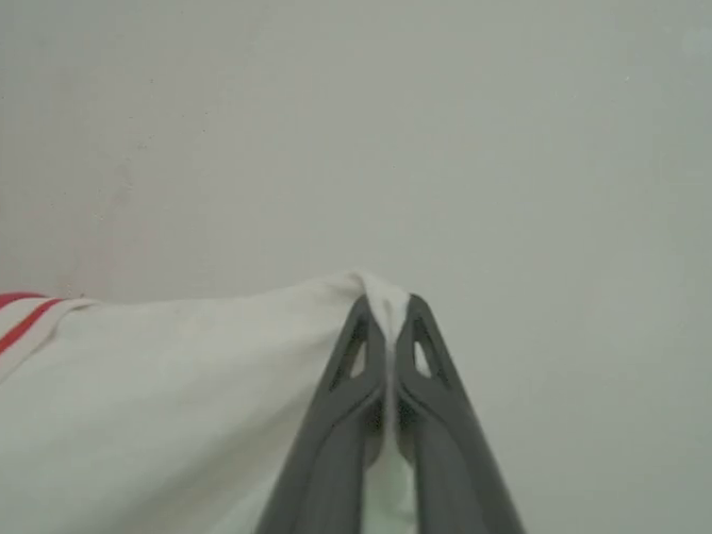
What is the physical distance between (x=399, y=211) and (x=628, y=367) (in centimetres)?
13.3

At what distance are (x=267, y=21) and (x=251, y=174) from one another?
70 mm

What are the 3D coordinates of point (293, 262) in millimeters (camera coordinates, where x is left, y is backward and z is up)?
(29, -248, 2)

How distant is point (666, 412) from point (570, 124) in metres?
0.145

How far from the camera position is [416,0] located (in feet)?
0.748

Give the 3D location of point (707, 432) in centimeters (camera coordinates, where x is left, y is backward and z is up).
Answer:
(-16.8, -24.2, -8.0)

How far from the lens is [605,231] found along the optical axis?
23.2 cm

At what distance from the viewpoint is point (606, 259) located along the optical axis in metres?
0.235

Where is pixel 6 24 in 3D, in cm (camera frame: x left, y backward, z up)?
(16.3, -24.8, 11.3)

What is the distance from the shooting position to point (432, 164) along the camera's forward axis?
23.5 cm

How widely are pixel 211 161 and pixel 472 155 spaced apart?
0.123 meters

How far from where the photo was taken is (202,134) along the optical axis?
0.814 ft

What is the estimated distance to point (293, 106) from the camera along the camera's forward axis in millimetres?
238

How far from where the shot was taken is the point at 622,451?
256 mm

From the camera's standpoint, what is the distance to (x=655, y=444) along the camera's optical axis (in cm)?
25.1

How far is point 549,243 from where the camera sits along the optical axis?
237 mm

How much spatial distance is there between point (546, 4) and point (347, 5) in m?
0.088

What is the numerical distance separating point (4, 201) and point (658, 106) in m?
0.306
